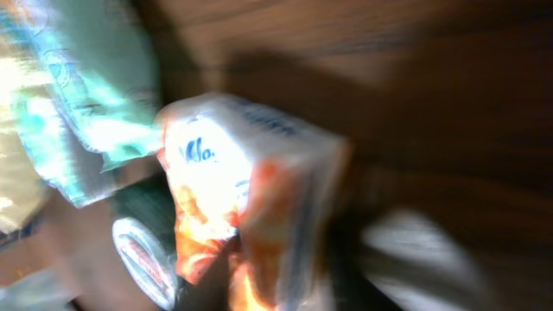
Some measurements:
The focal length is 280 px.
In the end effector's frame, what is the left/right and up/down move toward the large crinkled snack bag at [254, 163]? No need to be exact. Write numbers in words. Zero centimetres to the left, four centimetres up
